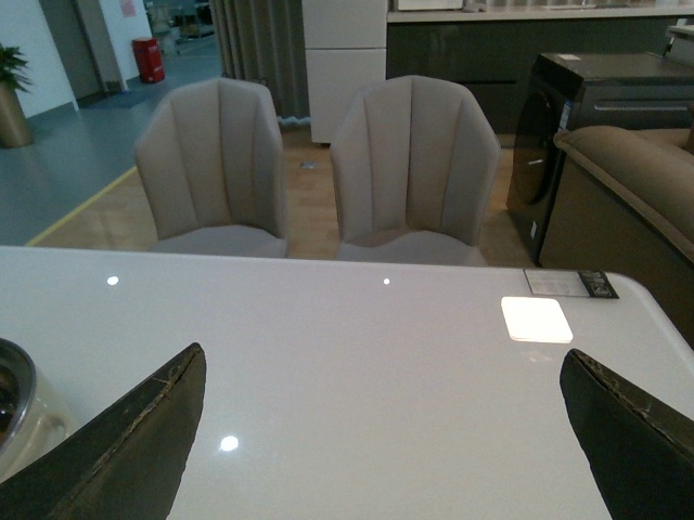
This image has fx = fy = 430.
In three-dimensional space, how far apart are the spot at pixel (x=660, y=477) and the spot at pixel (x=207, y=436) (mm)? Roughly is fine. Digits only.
491
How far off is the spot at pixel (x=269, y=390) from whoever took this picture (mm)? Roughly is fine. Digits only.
546
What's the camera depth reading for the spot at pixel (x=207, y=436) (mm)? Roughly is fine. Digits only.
487
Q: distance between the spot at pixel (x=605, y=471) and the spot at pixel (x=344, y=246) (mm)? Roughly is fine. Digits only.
1153
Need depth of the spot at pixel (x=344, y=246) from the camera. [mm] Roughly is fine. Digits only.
1232
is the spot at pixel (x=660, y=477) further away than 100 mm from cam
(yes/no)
no
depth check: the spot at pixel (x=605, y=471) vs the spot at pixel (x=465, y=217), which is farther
spot at pixel (x=465, y=217)
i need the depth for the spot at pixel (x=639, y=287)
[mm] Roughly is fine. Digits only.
715
